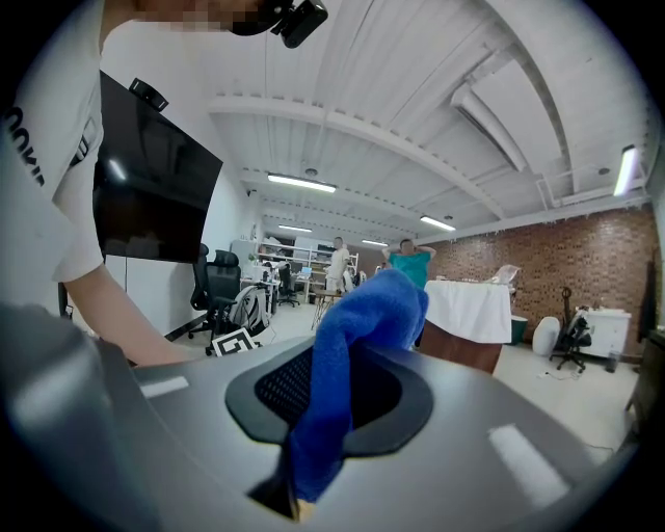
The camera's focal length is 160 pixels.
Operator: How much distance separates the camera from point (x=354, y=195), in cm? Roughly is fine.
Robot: 348 cm.
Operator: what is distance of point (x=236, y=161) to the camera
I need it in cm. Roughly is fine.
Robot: 245 cm.
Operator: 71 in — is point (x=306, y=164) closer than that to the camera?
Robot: No.
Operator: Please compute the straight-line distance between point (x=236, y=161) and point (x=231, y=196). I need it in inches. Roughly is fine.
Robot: 28 in.
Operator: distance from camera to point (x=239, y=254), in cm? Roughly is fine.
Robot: 290 cm.
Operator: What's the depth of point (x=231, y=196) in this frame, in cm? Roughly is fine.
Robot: 262 cm.
